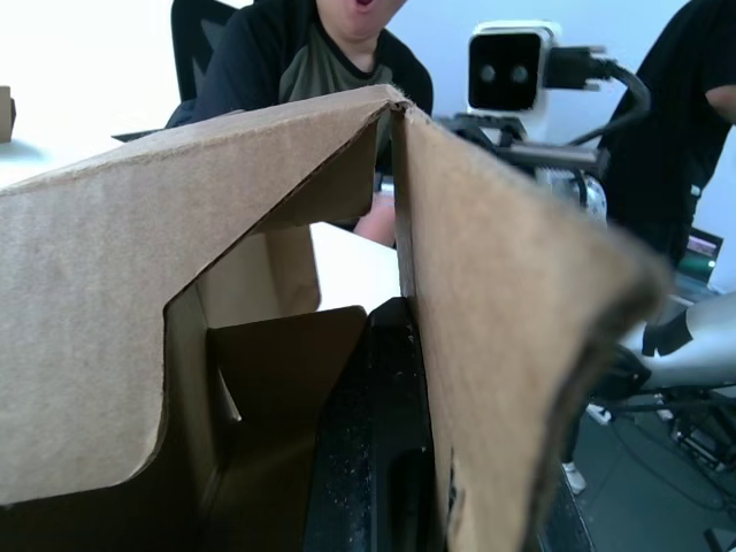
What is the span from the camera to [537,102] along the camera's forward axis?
0.240 meters

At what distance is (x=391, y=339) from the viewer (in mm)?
72

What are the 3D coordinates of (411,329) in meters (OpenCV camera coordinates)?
(0.007, 0.009, 0.073)

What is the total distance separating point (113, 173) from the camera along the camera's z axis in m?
0.051

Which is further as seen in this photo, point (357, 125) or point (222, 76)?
point (222, 76)

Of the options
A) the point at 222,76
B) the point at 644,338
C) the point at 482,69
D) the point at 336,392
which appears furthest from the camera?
the point at 222,76

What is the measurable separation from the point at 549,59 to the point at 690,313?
0.790 feet

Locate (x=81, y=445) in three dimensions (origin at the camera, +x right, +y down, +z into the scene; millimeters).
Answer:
(-33, 20, 51)

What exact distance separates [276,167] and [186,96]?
115.7cm

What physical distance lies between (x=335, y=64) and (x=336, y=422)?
89.7cm

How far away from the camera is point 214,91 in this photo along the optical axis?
0.831 meters

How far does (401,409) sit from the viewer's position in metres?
0.060

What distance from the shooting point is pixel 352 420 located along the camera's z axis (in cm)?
6.0

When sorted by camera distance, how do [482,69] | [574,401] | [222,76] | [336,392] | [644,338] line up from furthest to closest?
[222,76] → [644,338] → [482,69] → [336,392] → [574,401]

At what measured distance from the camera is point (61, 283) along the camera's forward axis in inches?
2.01

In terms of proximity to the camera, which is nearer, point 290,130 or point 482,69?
point 290,130

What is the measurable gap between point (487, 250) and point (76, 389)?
4.9 centimetres

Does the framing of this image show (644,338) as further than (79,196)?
Yes

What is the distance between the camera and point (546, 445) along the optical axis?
0.136 feet

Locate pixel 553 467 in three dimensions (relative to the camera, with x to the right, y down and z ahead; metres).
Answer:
(0.018, 0.019, 0.043)

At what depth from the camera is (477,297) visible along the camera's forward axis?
5.3 centimetres

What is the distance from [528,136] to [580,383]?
0.232 m
